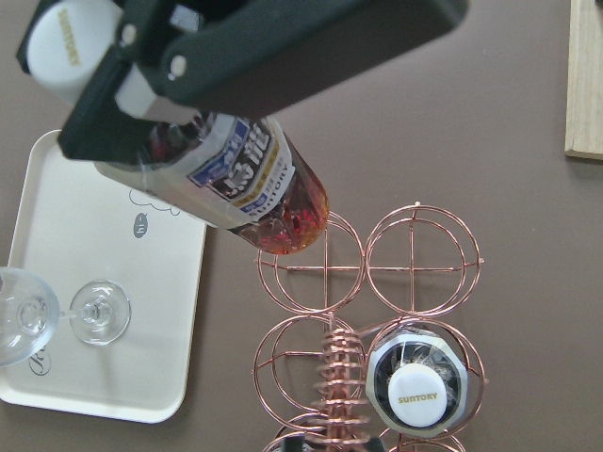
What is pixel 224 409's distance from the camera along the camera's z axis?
0.452m

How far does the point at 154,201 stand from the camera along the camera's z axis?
495 mm

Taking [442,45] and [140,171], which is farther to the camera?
[442,45]

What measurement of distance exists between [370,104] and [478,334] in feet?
0.881

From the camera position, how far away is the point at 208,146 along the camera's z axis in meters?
0.180

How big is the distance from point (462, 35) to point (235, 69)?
1.520 feet

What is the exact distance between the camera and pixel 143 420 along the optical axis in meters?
0.448

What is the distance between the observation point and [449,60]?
0.487m

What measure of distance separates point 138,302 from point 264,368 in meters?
0.155

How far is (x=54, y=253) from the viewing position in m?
0.496

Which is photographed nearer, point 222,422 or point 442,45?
point 222,422

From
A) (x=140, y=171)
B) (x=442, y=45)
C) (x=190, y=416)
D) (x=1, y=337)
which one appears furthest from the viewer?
(x=442, y=45)

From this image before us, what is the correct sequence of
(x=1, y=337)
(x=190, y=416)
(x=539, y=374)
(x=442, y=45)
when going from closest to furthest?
(x=1, y=337) → (x=539, y=374) → (x=190, y=416) → (x=442, y=45)

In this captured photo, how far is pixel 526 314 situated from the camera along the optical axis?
437mm

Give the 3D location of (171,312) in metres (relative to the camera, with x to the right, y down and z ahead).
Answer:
(-0.141, 0.090, 0.472)

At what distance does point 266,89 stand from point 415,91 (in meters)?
0.408

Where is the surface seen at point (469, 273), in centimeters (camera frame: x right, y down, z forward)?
(17.2, 4.6, 44.9)

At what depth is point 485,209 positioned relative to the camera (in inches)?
18.00

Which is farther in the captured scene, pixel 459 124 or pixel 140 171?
pixel 459 124

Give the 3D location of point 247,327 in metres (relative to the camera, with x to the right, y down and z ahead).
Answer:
(-0.058, 0.104, 0.463)

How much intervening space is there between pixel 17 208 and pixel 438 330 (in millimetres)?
492

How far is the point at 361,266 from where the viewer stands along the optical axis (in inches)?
18.14

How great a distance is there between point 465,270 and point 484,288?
25mm
